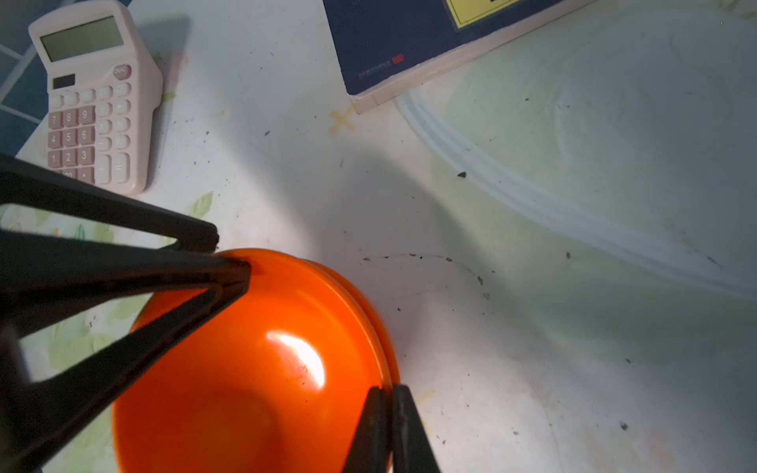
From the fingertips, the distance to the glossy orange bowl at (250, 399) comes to 81 mm.
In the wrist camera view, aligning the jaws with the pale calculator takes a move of 241 mm to the left and 107 mm up.
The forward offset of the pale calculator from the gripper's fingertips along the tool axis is 199 mm.
